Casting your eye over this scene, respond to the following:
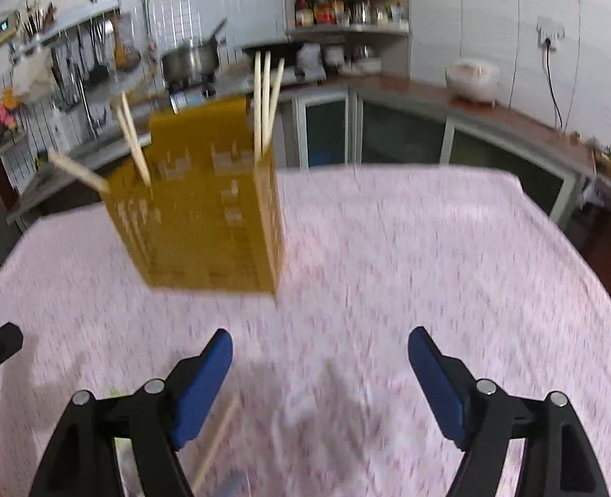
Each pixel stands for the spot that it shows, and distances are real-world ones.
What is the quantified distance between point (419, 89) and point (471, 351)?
1.283 m

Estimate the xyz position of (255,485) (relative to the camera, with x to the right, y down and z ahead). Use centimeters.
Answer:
(-3.7, 16.0, 13.7)

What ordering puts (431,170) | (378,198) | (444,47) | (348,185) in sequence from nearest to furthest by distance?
(378,198) < (348,185) < (431,170) < (444,47)

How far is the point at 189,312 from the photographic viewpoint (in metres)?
0.252

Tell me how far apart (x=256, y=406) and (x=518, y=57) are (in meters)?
1.633

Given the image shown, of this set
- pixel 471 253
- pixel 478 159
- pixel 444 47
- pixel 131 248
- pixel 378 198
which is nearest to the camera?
pixel 131 248

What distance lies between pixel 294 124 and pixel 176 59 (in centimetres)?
58.6

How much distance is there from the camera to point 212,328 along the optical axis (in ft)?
0.779

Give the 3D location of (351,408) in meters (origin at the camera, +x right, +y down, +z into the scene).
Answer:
(0.032, 0.117, 0.178)

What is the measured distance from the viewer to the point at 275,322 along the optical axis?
0.792ft

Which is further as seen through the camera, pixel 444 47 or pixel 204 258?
pixel 444 47

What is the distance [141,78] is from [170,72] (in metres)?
0.334

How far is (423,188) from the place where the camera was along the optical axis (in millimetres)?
388

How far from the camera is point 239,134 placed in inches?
9.38

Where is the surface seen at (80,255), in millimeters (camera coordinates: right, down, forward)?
(-343, 9, 324)

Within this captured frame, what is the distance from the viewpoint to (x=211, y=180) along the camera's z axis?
18.7cm

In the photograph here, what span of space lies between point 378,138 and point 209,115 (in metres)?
1.187

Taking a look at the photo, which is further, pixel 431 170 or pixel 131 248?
pixel 431 170

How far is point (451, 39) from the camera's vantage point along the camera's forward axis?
1051mm

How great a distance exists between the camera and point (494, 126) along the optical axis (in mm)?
718

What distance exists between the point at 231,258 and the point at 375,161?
1261mm

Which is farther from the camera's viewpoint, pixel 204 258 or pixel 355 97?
pixel 355 97

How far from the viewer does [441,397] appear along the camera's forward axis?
0.242ft
